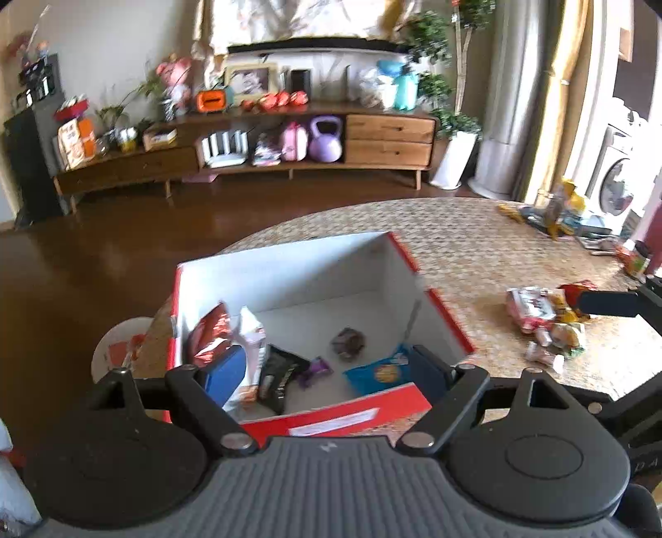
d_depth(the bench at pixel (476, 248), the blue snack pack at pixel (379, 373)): 242 millimetres
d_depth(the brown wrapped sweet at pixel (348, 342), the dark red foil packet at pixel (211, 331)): 82 millimetres
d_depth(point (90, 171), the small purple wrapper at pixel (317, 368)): 1132 millimetres
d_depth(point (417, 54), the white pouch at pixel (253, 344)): 1029 millimetres
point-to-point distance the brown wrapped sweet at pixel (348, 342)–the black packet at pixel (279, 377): 95 millimetres
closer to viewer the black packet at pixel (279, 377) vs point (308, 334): The black packet at pixel (279, 377)
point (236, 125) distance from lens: 1674 millimetres
